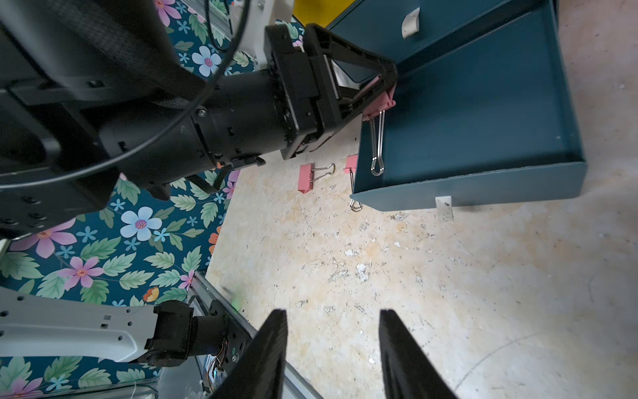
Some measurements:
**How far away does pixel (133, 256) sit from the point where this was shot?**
62.7 centimeters.

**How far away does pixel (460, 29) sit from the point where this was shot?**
21.1 centimeters.

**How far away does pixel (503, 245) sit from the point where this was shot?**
19.5 centimeters.

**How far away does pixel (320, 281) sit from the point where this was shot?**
33.0 centimeters.

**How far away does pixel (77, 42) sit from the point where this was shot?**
9.0 centimeters.

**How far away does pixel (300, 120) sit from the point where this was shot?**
13.4 centimeters.

